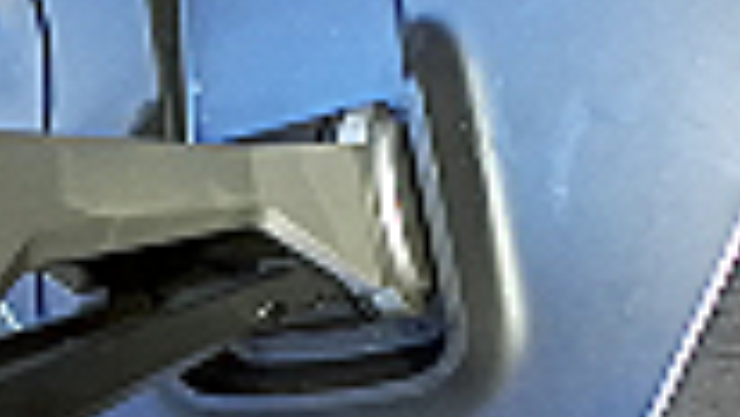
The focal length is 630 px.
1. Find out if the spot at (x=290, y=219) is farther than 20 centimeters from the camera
Yes.
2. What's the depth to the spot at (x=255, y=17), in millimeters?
493 millimeters.
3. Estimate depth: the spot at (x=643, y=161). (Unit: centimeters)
37 centimeters.
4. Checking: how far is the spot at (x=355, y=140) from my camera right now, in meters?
0.34 meters.
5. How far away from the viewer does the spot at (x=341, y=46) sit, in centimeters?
46 centimeters.
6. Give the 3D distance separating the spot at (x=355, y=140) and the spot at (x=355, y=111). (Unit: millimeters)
26 millimeters.
